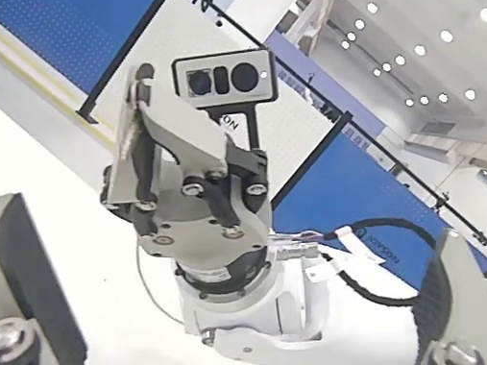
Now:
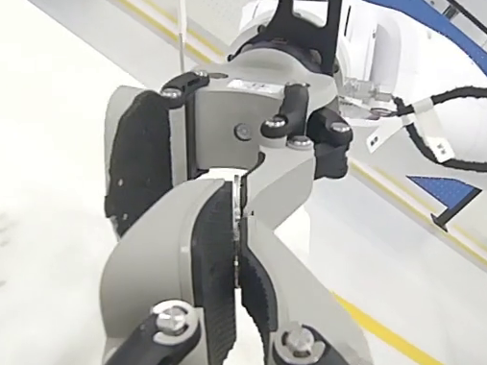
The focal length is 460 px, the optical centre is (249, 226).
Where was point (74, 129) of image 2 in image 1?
[69, 258]
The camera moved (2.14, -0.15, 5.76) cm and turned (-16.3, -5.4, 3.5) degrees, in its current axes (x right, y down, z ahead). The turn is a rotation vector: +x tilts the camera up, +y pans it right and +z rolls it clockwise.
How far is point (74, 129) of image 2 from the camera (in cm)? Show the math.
Match in image 1: (69, 258)
Lens distortion: small
Corrected for the turn = (69, 258) rotated by (16.3, 5.4, -3.5) degrees = (113, 136)
Disparity in x = 113 - 74 = 39 px
Pixels from centre = 113 - 249 = -136 px
Depth = (focal length * move right - pixels from centre * move ahead) / disparity = (460 * 2.14 - (-136) * 5.76) / 39 = (984.4 - (-783.36)) / 39 = 1767.76 / 39 = 45.3 cm
